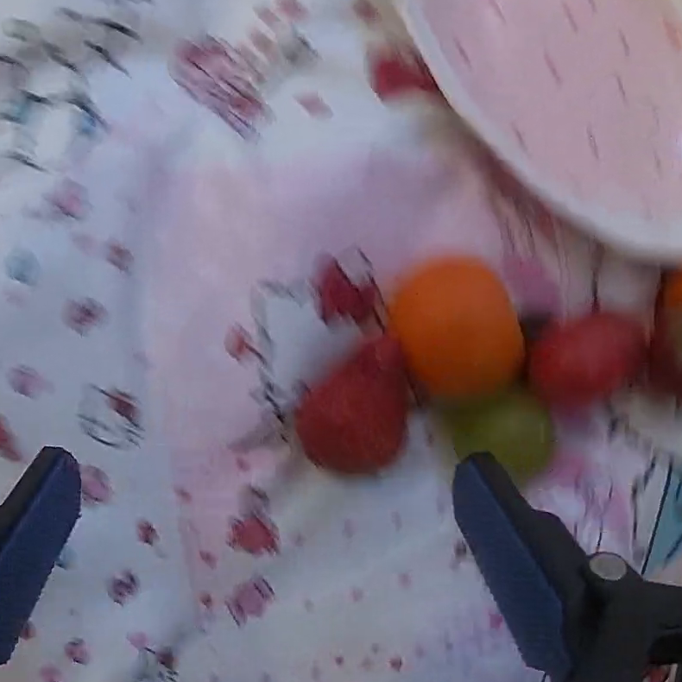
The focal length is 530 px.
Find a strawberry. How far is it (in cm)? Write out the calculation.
Location: (350, 423)
Endpoints: (311, 460), (405, 378)
Apparent size = √((405 - 311)² + (460 - 378)²) = 125 px
Real size ≈ 3.6 cm
Distance = focal length · real size / apparent size = 530 · 3.6 / 125 = 15.3 cm
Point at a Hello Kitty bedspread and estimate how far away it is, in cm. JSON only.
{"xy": [86, 147], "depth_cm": 16.4}
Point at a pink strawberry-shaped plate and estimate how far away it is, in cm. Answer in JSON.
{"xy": [552, 22], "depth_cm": 19.9}
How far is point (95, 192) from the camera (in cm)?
15.6
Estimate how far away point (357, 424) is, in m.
0.146
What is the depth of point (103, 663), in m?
0.143
